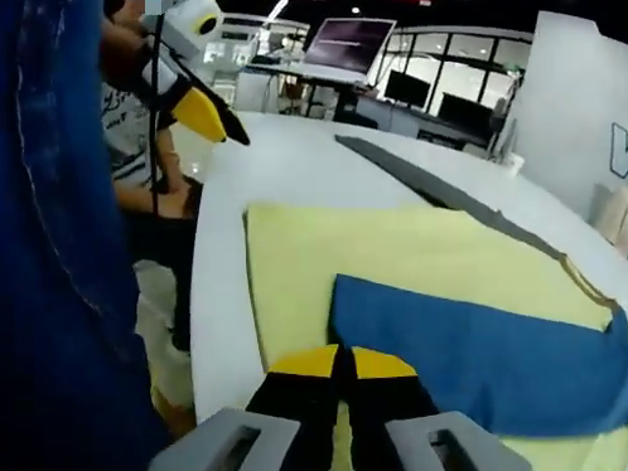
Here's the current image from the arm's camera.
Determine whether the spot at 440,202 is positioned farther from the camera than the spot at 244,117. (yes/no) -> no
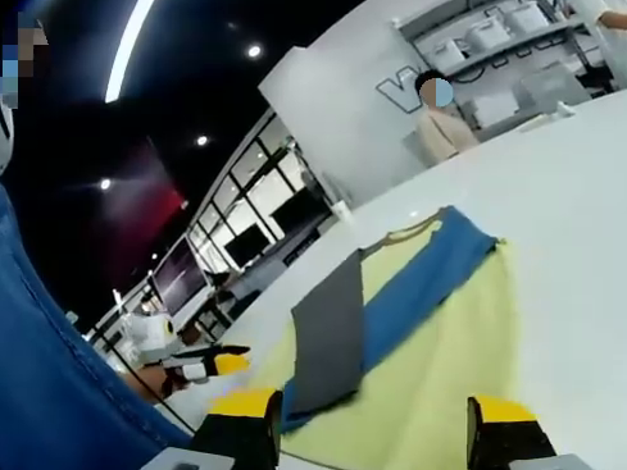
Determine whether the spot at 389,196 is positioned farther from the camera than the spot at 341,307. (yes/no) -> yes
